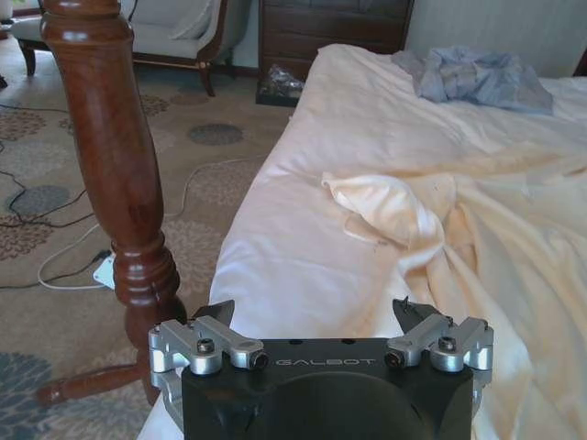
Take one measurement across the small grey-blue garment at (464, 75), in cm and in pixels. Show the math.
Actual size ~ 44.2 cm
Opposite edges: (403, 68), (541, 85)
Size in pixels = sqrt((541 - 403)**2 + (85 - 68)**2) = 139 px
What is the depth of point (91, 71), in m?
0.385
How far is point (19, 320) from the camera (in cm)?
104.3
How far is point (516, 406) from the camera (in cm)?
26.5
